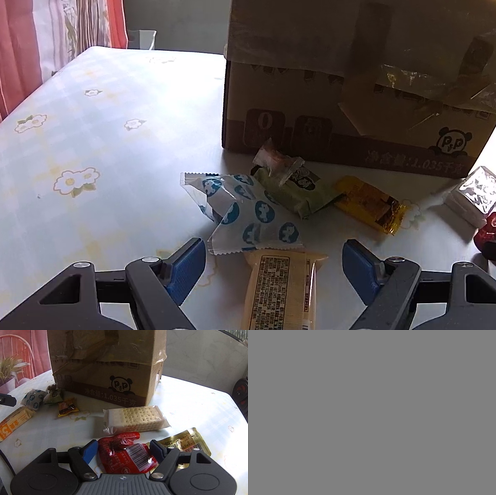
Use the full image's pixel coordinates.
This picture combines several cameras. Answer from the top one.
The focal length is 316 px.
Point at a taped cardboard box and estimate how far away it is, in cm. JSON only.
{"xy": [363, 34], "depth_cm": 22.7}
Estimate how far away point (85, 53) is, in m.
0.484
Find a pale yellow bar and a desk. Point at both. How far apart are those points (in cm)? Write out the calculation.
Pale yellow bar: at (281, 292), depth ~ 16.9 cm
Desk: at (68, 147), depth ~ 27.8 cm
Gap in the image plane ~ 23.6 cm
Depth gap = 27.8 - 16.9 = 10.9 cm
Distance = sqrt(gap in the image plane**2 + depth gap**2) = sqrt(23.6**2 + 10.9**2) = 26.0 cm
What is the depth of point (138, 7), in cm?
126.4
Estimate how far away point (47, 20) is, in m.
0.398
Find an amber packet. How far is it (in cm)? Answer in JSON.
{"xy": [371, 204], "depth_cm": 26.4}
